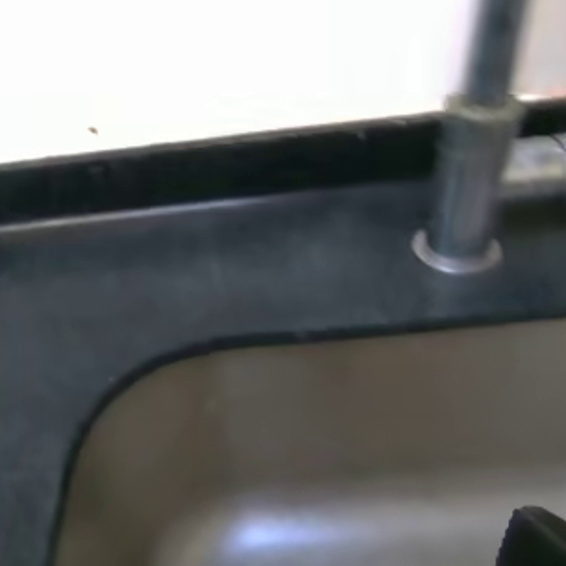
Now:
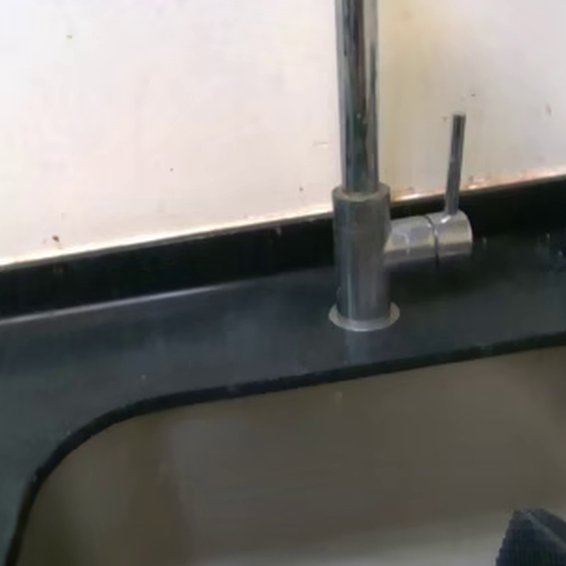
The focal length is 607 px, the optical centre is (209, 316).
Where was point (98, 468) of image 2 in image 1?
[145, 415]
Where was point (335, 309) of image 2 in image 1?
[423, 240]
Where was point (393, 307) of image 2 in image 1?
[492, 244]
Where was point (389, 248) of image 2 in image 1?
[507, 177]
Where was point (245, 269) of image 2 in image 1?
[312, 177]
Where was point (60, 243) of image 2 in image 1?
[98, 136]
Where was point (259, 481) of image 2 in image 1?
[318, 429]
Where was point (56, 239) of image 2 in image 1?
[93, 131]
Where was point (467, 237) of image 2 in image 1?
out of view
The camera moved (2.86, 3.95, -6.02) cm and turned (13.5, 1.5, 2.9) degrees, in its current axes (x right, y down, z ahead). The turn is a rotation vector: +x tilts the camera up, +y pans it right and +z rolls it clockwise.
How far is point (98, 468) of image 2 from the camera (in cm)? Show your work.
Same point in image 1: (145, 415)
Lens distortion: small
With the camera's turn undone = (145, 415) rotated by (-13.5, -1.5, -2.9) degrees = (133, 575)
Shift in y = 575 − 468 = 107 px
Pixels from centre = 575 − 316 = 259 px
Depth = (focal length × move down − pixels from centre × move ahead) ÷ shift = (607 × 3.95 − 259 × (-6.02)) ÷ 107 = (2397.65 − (-1559.18)) ÷ 107 = 3956.83 ÷ 107 = 37.0 cm
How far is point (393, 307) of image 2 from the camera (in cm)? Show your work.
Same point in image 1: (492, 244)
Lens distortion: small
With the camera's turn undone = (492, 244) rotated by (-13.5, -1.5, -2.9) degrees = (472, 374)
Shift in x = 472 − 393 = 79 px
Pixels from centre = 472 − 209 = 263 px
Depth = (focal length × move right − pixels from centre × move ahead) ÷ shift = (607 × 2.86 − 263 × (-6.02)) ÷ 79 = (1736.02 − (-1583.26)) ÷ 79 = 3319.28 ÷ 79 = 42.0 cm
